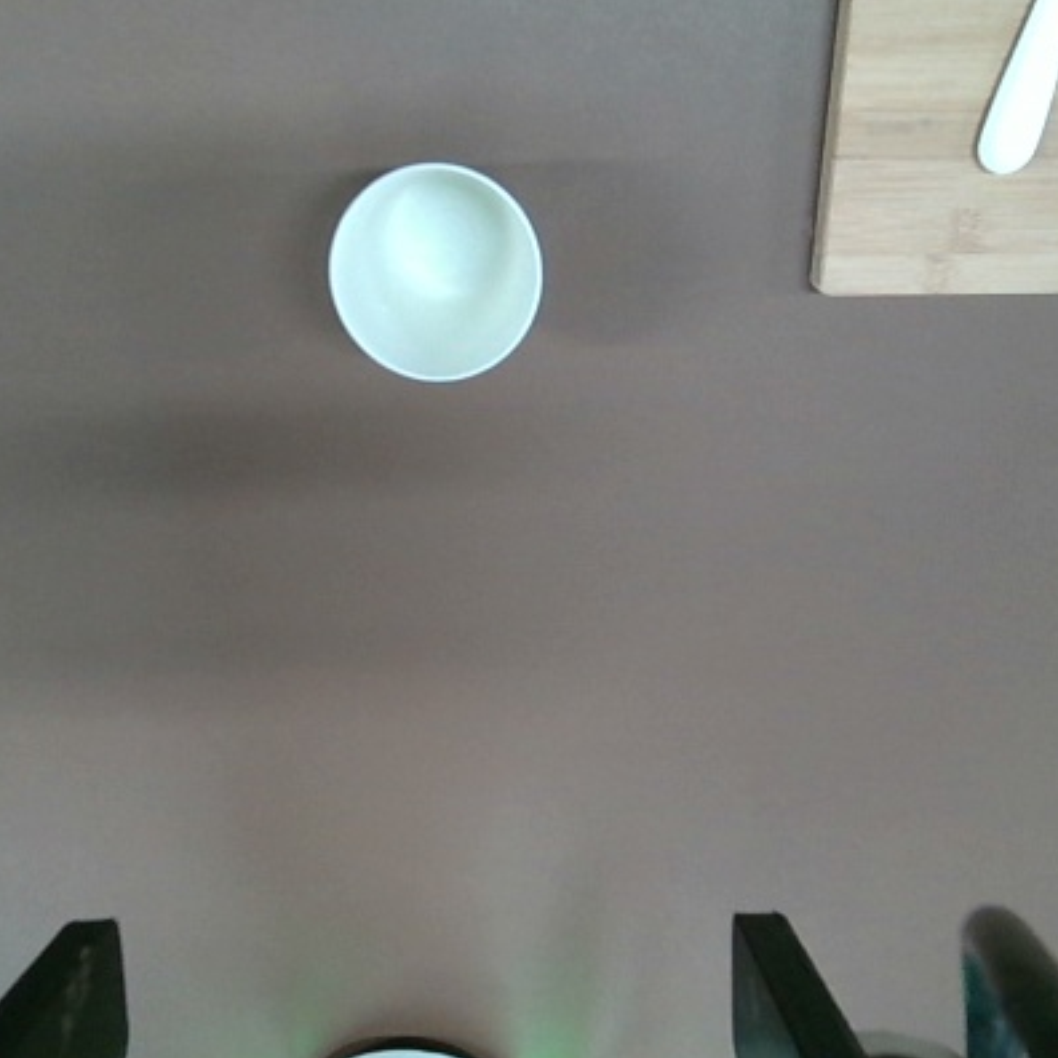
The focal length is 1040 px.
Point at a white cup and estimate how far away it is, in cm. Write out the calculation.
Pixel: (431, 257)
Edge pixels: (435, 164), (435, 380)
Apparent size = 380 - 164 = 216 px
Physical size ~ 7.6 cm
Depth = focal length * physical size / apparent size = 1040 * 7.6 / 216 = 36.6 cm
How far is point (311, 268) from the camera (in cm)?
44.5
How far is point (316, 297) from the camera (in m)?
0.45
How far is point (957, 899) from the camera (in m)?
0.60
